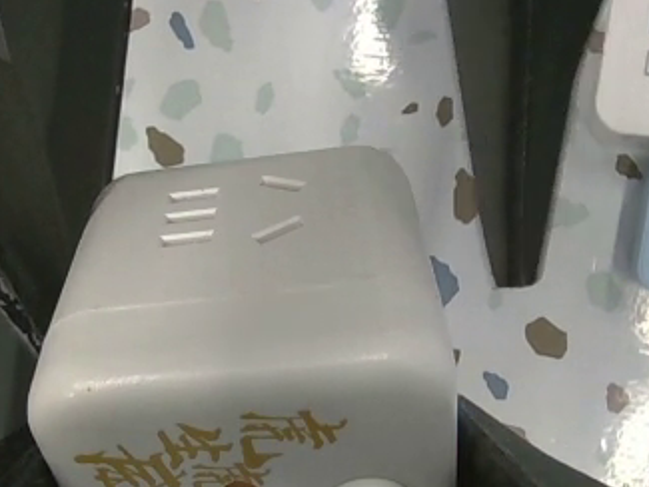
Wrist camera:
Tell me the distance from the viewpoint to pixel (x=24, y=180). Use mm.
Around 134 millimeters
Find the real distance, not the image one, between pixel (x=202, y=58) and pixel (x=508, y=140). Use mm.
Around 218 millimeters
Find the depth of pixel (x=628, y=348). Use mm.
Around 274 millimeters
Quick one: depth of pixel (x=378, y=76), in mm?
Around 296 millimeters
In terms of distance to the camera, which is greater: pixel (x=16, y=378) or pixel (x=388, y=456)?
Pixel (x=16, y=378)
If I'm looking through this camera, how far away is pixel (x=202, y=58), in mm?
Around 313 millimeters
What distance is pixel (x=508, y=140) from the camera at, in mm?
Around 116 millimeters
